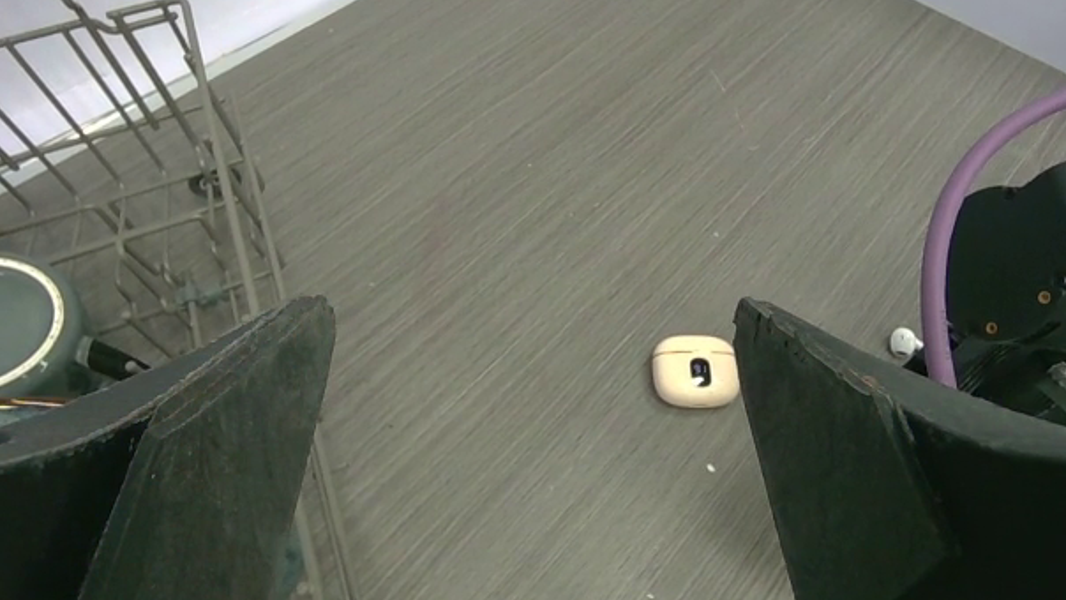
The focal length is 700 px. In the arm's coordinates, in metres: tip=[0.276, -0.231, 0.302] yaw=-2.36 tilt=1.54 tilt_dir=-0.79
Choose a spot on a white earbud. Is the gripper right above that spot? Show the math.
White earbud: pixel (897, 343)
Spot straight below the gripper: (540, 583)
Offset right in the picture ≈ 0.236 m
Offset up in the picture ≈ 0.141 m
Picture right, in the arm's axes = (cos(yaw), sin(yaw)) = (cos(-2.36), sin(-2.36)) = (-0.710, -0.704)
Picture up, in the arm's axes = (-sin(yaw), cos(yaw)) = (0.704, -0.710)
Move = offset right × picture right + offset up × picture up = 0.236 × (-0.710, -0.704) + 0.141 × (0.704, -0.710) = (-0.068, -0.266) m
Goal = tip + move = (0.276, -0.231) + (-0.068, -0.266) = (0.208, -0.497) m
Length of the move = √((-0.068)² + (-0.266)²) = 0.275 m
Lined up (within 0.02 m)? 0.275 ≥ 0.02, so no
